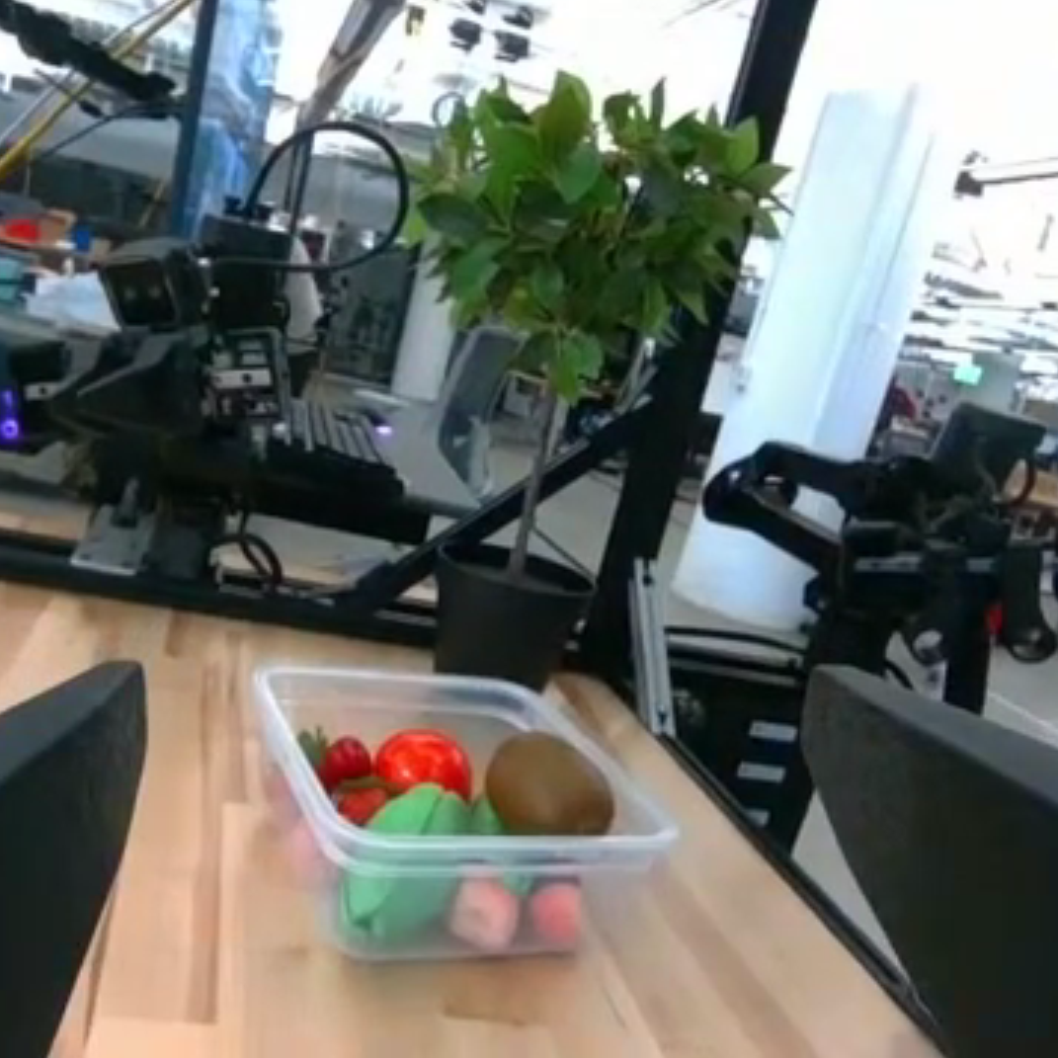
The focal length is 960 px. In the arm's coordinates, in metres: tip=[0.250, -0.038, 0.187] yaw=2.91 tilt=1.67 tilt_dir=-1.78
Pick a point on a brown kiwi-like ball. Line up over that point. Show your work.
Brown kiwi-like ball: pixel (543, 786)
Going straight down, the gripper lands: below the image
Error right in the image ~ 0.102 m
Error up in the image ~ 0.314 m
Image right, in the arm's axes = (cos(yaw), sin(yaw)) = (cos(2.91), sin(2.91)) = (-0.973, 0.230)
Image up, in the arm's axes = (-sin(yaw), cos(yaw)) = (-0.230, -0.973)
Move = error right * image right + error up * image up = 0.102 * (-0.973, 0.230) + 0.314 * (-0.230, -0.973) = (-0.171, -0.282) m
New position = tip + move = (0.250, -0.038) + (-0.171, -0.282) = (0.079, -0.320) m
Distance to move = sqrt((-0.171)**2 + (-0.282)**2) = 0.330 m
Already lined up (within 0.02 m)? 0.330 >= 0.02, so no
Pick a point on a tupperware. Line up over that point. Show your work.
Tupperware: pixel (623, 857)
Going straight down, the gripper lands: below the image
Error right in the image ~ 0.133 m
Error up in the image ~ 0.273 m
Image right, in the arm's axes = (cos(yaw), sin(yaw)) = (cos(2.91), sin(2.91)) = (-0.973, 0.230)
Image up, in the arm's axes = (-sin(yaw), cos(yaw)) = (-0.230, -0.973)
Move = error right * image right + error up * image up = 0.133 * (-0.973, 0.230) + 0.273 * (-0.230, -0.973) = (-0.192, -0.235) m
New position = tip + move = (0.250, -0.038) + (-0.192, -0.235) = (0.058, -0.273) m
Distance to move = sqrt((-0.192)**2 + (-0.235)**2) = 0.303 m
Already lined up (within 0.02 m)? 0.303 >= 0.02, so no
